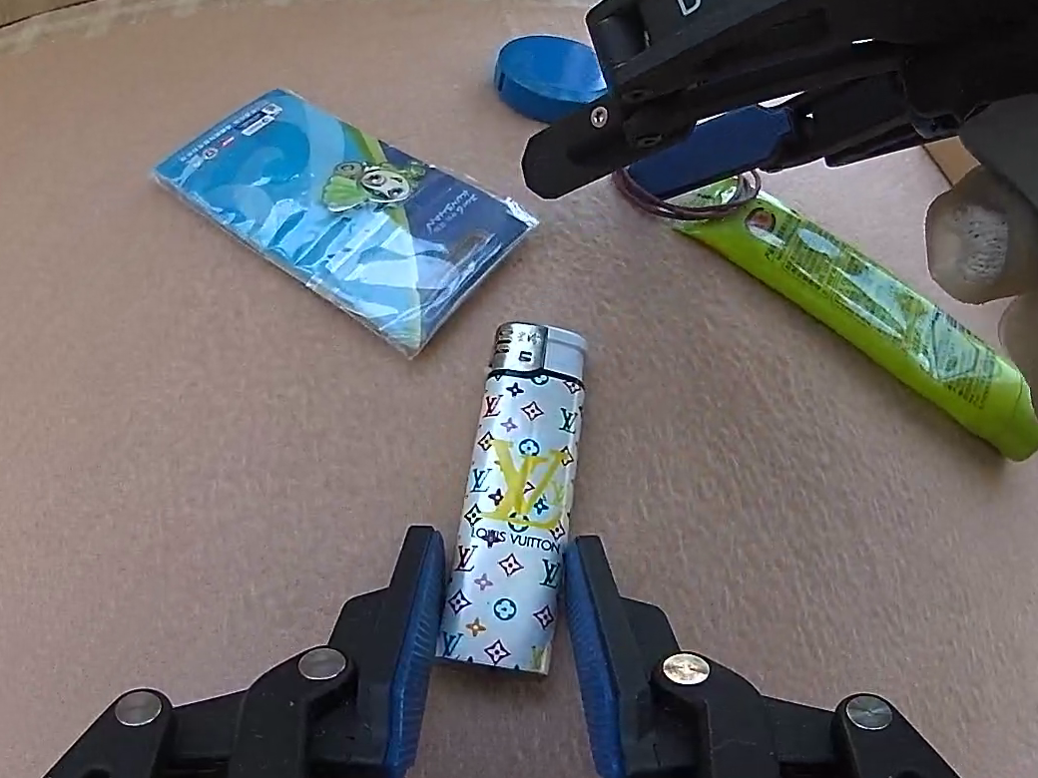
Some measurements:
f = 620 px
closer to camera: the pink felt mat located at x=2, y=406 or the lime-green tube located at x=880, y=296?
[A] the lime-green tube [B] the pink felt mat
B

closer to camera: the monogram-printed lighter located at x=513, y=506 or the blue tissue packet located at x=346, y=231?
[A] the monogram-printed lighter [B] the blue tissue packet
A

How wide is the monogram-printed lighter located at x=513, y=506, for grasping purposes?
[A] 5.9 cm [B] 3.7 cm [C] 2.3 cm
C

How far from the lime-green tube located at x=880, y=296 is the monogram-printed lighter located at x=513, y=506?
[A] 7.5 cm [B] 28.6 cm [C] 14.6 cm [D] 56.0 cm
C

